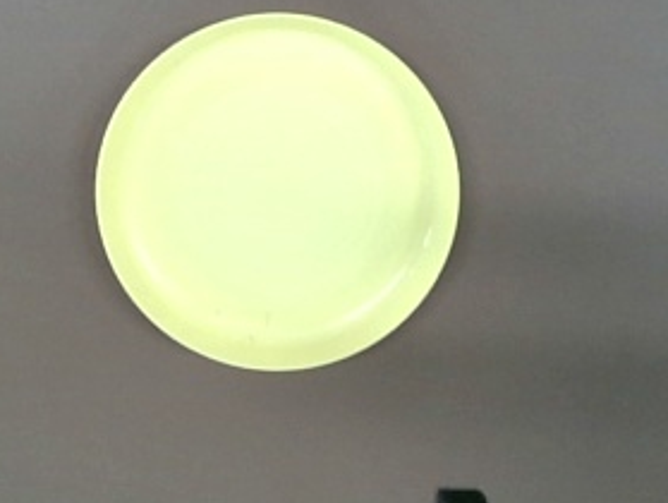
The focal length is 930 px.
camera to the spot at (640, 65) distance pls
Approx. 48.7 cm
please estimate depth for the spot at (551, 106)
Approx. 48.9 cm
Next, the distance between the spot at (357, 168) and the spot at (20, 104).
Approx. 18.1 cm
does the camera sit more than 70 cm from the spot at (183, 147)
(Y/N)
N
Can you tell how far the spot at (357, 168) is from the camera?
Approx. 48.4 cm
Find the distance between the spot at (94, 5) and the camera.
Approx. 46.1 cm
